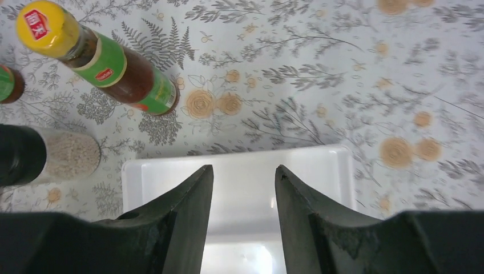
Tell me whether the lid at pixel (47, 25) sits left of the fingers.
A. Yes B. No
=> A. Yes
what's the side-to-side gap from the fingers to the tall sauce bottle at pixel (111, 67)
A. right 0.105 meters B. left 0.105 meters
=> B. left 0.105 meters
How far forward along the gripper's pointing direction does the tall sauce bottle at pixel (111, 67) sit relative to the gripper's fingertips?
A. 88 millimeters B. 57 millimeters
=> A. 88 millimeters
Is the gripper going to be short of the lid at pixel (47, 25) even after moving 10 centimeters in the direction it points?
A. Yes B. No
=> B. No
